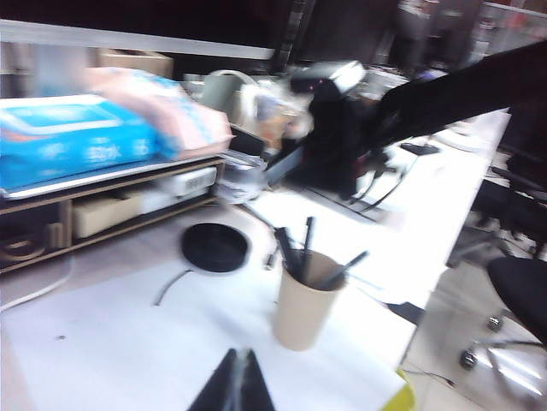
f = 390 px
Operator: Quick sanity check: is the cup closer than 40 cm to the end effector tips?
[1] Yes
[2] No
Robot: [1]
